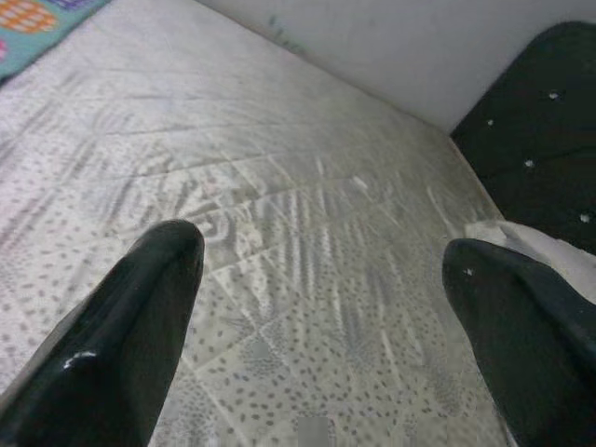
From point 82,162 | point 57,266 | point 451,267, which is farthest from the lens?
point 82,162

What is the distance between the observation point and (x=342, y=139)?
98.9 centimetres

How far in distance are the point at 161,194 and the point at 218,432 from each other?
32.4 centimetres

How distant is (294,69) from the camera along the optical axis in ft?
3.867

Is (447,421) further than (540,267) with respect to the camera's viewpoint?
Yes

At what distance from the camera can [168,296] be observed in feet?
0.255

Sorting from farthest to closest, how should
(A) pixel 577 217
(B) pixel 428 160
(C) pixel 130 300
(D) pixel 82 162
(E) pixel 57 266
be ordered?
1. (B) pixel 428 160
2. (A) pixel 577 217
3. (D) pixel 82 162
4. (E) pixel 57 266
5. (C) pixel 130 300

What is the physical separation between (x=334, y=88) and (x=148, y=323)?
4.183 ft

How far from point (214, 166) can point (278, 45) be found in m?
0.817

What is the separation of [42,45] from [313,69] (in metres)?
0.825

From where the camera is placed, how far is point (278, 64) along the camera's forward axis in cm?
113.8

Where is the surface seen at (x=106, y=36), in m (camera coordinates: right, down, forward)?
(-0.392, -0.378, 0.757)

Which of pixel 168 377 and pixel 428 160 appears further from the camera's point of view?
pixel 428 160

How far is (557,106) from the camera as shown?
1.143m

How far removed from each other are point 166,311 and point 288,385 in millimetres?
394

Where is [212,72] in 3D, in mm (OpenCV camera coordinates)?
(-207, -357, 883)

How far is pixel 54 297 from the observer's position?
0.375 m

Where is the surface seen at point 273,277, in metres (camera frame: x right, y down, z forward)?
(-0.040, 0.075, 0.537)

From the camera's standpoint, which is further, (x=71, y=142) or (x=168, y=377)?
(x=71, y=142)

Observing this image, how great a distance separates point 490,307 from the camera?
0.265ft

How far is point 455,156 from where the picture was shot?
137.9 centimetres

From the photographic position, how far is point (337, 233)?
27.07 inches

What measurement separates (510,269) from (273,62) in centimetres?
116.2
